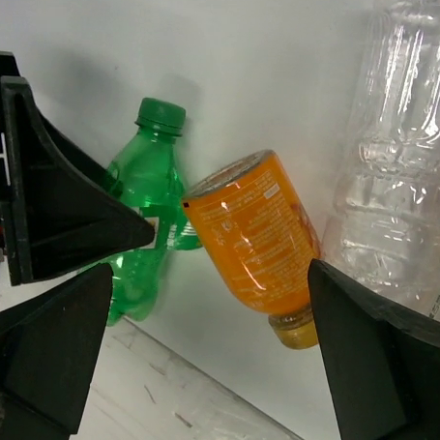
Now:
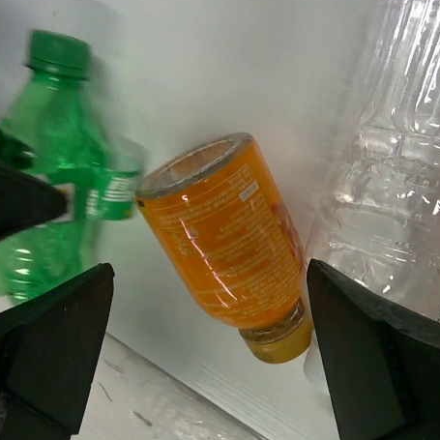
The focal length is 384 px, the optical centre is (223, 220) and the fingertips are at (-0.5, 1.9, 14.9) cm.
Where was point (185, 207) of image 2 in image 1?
[220, 204]
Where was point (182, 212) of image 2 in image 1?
[218, 208]
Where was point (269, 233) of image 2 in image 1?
[289, 226]
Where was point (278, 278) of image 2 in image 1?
[299, 264]
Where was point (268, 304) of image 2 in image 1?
[291, 287]
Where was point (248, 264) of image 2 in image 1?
[272, 251]
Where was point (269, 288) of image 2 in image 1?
[291, 273]
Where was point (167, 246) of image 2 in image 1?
[207, 239]
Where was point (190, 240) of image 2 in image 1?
[225, 231]
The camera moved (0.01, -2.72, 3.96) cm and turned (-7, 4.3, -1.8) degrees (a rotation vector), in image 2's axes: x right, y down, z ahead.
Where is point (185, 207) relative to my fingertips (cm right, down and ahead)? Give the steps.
Match in image 1: (220, 204)
Lens distortion: small
Without the rotation = (220, 204) rotated by (7, -4.3, 1.8) degrees = (192, 156)
Parallax in y = 156 - 207 = -51 px
Pixels from centre = 156 - 220 = -64 px
Depth = (focal length * move down - pixels from centre * move ahead) / parallax = (384 * (-2.72) - (-64) * 3.96) / (-51) = (-1044.48 - (-253.44)) / (-51) = -791.04 / (-51) = 15.5 cm
Right of the camera = (x - centre x) * depth / focal length = (185 - 223) * 15.5 / 384 = -1.5 cm
Down from the camera = (y - centre y) * depth / focal length = (207 - 220) * 15.5 / 384 = -0.5 cm
Offset = (right, down, depth) - fingertips = (-1.5, -0.5, 15.5) - (-0.5, 1.9, 14.9) = (-1.0, -2.4, 0.6) cm
Between the fingers? no
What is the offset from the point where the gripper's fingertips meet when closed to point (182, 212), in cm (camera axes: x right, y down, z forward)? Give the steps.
Match in image 1: (218, 208)
Lens distortion: small
Without the rotation = (218, 208) rotated by (7, -4.3, 1.8) degrees = (190, 160)
Parallax in y = 160 - 212 = -52 px
Pixels from centre = 160 - 220 = -60 px
Depth = (focal length * move down - pixels from centre * move ahead) / parallax = (384 * (-2.72) - (-60) * 3.96) / (-52) = (-1044.48 - (-237.6)) / (-52) = -806.88 / (-52) = 15.5 cm
Right of the camera = (x - centre x) * depth / focal length = (182 - 223) * 15.5 / 384 = -1.7 cm
Down from the camera = (y - centre y) * depth / focal length = (212 - 220) * 15.5 / 384 = -0.3 cm
Offset = (right, down, depth) - fingertips = (-1.7, -0.3, 15.5) - (-0.5, 1.9, 14.9) = (-1.2, -2.2, 0.6) cm
Between the fingers? no
